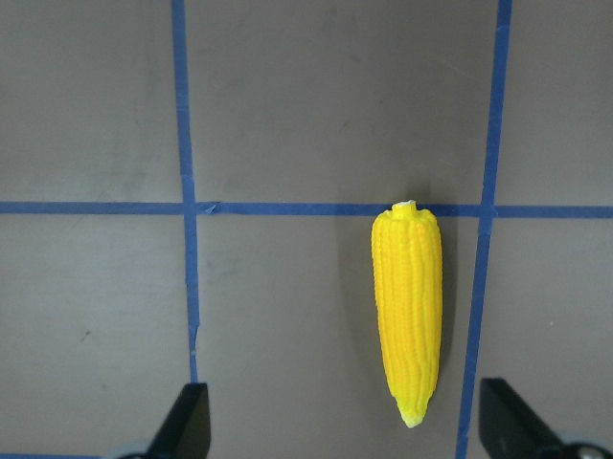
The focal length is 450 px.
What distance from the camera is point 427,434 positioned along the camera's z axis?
398mm

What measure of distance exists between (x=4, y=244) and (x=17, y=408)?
155 millimetres

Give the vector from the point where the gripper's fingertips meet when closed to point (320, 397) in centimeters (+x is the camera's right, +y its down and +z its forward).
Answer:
(-0.1, 8.9, 23.2)

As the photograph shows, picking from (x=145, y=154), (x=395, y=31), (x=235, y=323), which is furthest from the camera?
(x=235, y=323)

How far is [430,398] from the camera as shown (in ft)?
1.281

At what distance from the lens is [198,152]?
1.138 ft

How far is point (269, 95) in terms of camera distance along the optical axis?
0.336 meters

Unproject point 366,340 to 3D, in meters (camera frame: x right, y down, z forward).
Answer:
(0.050, 0.094, 0.379)

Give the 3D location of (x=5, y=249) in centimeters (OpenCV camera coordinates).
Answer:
(-25.1, 1.5, 36.8)

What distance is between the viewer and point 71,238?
0.365 m

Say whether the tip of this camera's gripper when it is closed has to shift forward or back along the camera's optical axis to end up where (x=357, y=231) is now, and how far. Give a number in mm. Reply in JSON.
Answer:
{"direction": "forward", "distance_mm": 198}

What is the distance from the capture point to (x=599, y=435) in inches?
15.55

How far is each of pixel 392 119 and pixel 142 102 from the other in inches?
7.53

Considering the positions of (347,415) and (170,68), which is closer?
(170,68)

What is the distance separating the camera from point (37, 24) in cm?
32.8

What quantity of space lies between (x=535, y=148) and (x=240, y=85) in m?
0.230

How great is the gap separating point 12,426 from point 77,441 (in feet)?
0.197

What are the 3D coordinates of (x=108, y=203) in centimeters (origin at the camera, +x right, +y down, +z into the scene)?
(-16.0, -2.2, 35.8)

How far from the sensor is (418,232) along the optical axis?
31.4cm

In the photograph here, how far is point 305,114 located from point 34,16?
21.2 centimetres

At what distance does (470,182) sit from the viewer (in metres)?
0.348

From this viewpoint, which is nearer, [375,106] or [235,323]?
[375,106]

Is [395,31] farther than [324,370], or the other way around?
[324,370]

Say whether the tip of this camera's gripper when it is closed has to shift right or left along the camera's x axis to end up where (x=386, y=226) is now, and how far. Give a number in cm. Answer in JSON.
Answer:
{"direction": "right", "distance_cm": 4.5}

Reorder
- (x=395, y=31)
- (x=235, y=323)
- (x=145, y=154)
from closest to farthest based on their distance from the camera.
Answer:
(x=395, y=31) → (x=145, y=154) → (x=235, y=323)

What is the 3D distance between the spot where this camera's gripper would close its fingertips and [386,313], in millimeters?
181

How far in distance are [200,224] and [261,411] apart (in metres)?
0.177
